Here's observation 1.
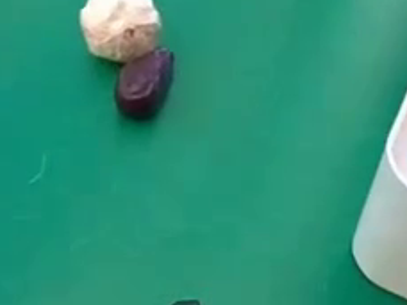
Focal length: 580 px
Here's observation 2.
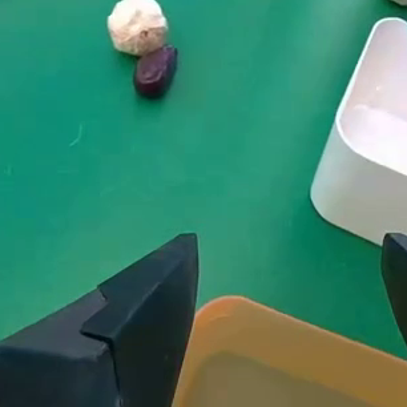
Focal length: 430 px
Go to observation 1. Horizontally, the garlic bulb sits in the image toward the left.
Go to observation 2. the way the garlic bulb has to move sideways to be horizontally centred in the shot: right.
